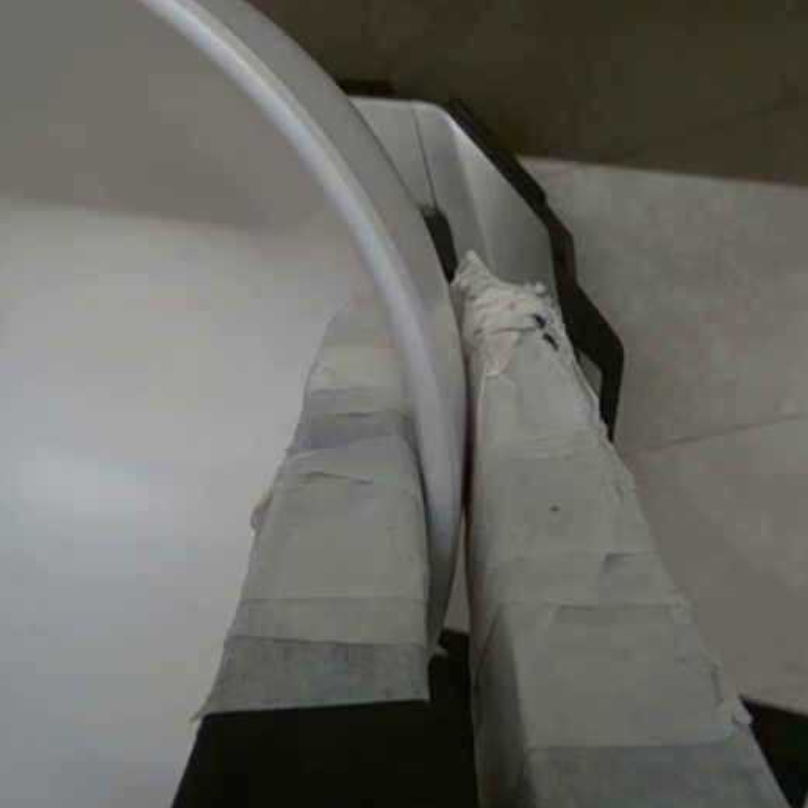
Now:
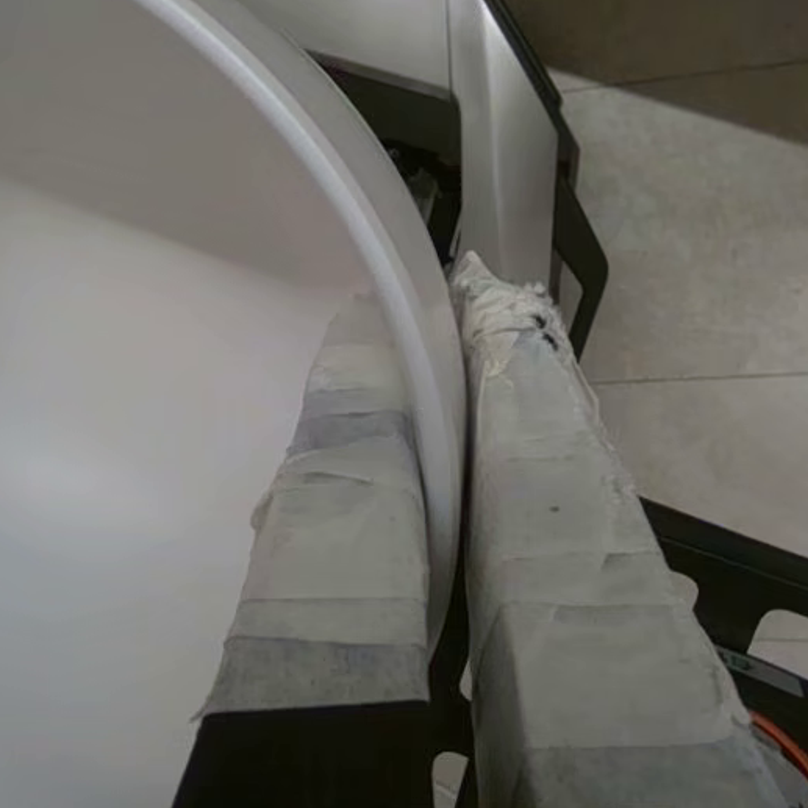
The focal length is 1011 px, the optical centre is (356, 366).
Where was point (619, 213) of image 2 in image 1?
[625, 284]
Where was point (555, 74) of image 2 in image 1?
[535, 165]
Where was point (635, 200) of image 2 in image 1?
[638, 267]
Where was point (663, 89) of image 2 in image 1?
[644, 158]
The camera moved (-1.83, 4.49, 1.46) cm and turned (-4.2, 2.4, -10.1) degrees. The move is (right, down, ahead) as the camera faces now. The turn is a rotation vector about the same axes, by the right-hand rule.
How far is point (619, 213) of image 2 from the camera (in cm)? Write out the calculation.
Match in image 1: (625, 284)
Lens distortion: small
Corrected for the turn = (625, 284) rotated by (4.2, -2.4, 10.1) degrees = (599, 255)
Parallax in y = 255 - 213 = 42 px
Pixels from centre = 255 - 366 = -111 px
Depth = (focal length · move down - pixels from centre · move ahead) / parallax = (1011 · 4.49 - (-111) · 1.46) / 42 = (4539.39 - (-162.06)) / 42 = 4701.45 / 42 = 111.9 cm
